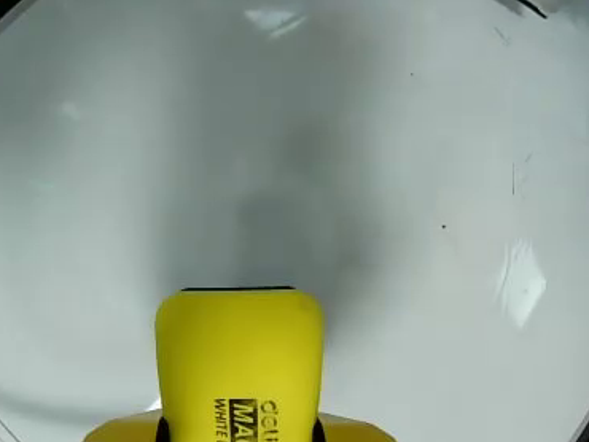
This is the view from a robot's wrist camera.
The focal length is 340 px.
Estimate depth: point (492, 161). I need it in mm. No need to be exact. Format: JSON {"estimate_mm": 182}
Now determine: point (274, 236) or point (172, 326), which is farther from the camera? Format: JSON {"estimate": "point (274, 236)"}
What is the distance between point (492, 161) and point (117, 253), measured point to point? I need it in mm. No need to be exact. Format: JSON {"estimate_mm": 217}
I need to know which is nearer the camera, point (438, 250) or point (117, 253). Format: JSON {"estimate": "point (117, 253)"}
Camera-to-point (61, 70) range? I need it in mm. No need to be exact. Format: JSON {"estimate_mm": 140}
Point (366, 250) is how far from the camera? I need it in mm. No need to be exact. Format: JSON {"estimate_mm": 160}
